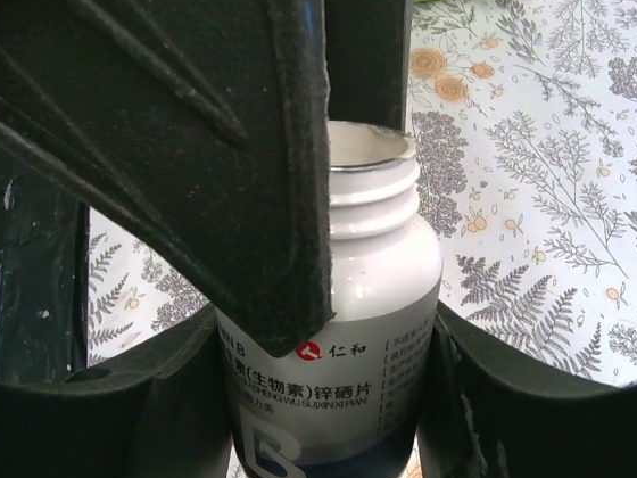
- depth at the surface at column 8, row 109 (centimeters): 6.3
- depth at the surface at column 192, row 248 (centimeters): 7.0
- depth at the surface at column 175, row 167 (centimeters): 6.5
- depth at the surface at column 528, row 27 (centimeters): 43.7
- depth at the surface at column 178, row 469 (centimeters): 8.1
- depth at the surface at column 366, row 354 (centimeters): 8.2
